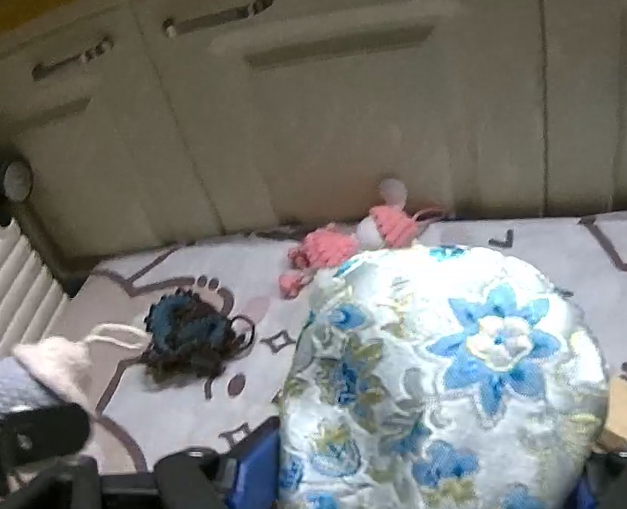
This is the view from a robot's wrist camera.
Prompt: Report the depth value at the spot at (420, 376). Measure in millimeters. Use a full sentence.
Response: Measured from the camera, the spot at (420, 376) is 105 mm away.

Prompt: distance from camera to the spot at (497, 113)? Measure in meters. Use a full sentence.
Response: From where the picture was taken, the spot at (497, 113) is about 0.464 m away.

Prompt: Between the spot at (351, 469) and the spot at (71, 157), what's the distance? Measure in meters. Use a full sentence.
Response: The spot at (71, 157) lies at a distance from the spot at (351, 469) of about 0.581 m.

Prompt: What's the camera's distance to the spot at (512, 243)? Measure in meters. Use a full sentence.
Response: The camera sees the spot at (512, 243) at a depth of 0.501 m.

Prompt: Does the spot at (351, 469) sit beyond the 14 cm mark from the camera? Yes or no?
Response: no

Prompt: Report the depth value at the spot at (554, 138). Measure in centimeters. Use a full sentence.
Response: The range from the camera to the spot at (554, 138) is 46.7 cm.

